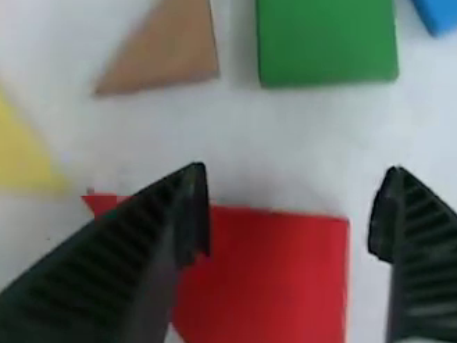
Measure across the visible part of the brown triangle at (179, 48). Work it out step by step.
True size ≈ 2.6 cm
Edge pixels: (144, 20), (215, 76)
Apparent size = √((215 − 144)² + (76 − 20)²) = 90 px
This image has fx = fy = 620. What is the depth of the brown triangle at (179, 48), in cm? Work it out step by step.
Depth = focal length × true size / apparent size = 620 × 2.6 / 90 = 17.9 cm
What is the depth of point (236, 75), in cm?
17.3
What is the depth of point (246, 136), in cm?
17.0
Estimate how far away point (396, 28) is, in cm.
17.3
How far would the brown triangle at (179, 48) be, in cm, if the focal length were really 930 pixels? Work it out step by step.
Depth = focal length × true size / apparent size = 930 × 2.6 / 90 = 26.9 cm
